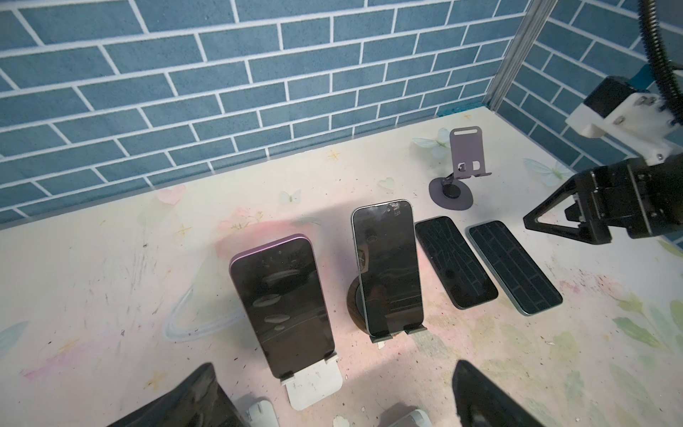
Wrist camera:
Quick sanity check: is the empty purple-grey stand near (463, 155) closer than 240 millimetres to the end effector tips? no
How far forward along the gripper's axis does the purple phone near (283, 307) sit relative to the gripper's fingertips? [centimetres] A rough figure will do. 10 centimetres
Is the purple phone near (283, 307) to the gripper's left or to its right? left
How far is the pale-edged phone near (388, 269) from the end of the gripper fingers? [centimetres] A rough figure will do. 19 centimetres
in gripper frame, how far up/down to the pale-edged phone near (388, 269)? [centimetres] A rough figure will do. down by 8 centimetres
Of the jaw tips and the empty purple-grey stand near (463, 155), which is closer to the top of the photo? the empty purple-grey stand near (463, 155)
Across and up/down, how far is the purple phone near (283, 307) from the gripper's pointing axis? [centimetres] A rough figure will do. left by 5 centimetres; down by 7 centimetres
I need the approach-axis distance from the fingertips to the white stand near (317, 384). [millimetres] 115 millimetres
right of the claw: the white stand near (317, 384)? no
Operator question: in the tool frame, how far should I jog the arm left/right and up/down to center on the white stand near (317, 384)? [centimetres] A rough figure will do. left by 2 centimetres; down by 20 centimetres
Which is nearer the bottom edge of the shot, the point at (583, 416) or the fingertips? the point at (583, 416)
